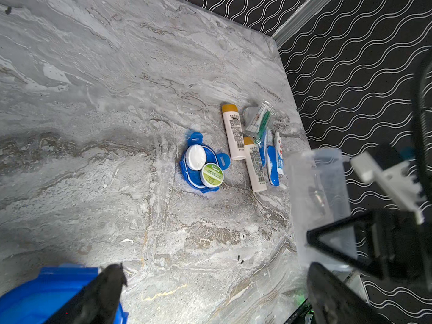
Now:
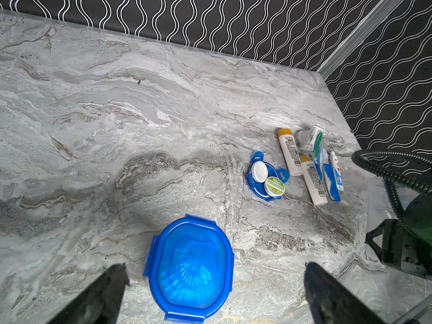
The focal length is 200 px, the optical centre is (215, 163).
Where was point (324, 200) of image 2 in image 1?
[263, 187]
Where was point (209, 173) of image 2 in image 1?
[129, 160]
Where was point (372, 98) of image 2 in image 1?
[320, 76]
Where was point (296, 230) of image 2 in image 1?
[232, 222]
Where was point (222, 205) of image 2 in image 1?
[145, 201]
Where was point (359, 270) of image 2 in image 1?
[288, 253]
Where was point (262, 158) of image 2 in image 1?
[200, 140]
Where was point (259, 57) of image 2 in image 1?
[209, 6]
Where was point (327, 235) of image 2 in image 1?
[262, 222]
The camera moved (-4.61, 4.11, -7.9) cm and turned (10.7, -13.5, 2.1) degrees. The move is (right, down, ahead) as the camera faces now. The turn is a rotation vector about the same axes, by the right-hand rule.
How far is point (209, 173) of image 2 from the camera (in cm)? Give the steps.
Same point in image 1: (129, 160)
Lens distortion: small
Without the rotation = (129, 160) rotated by (-10.7, 13.5, -2.1) degrees = (180, 199)
Disparity in x = 180 - 209 = -29 px
Pixels from centre = 180 - 215 = -35 px
Depth = (focal length · move right - pixels from centre · move ahead) / disparity = (200 · (-4.61) - (-35) · (-7.9)) / (-29) = (-922 - 276.5) / (-29) = -1198.5 / (-29) = 41.3 cm
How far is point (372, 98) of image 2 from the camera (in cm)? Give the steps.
Same point in image 1: (320, 76)
Lens distortion: small, but non-square pixels can throw off triangulation
Estimated depth ≈ 67.7 cm
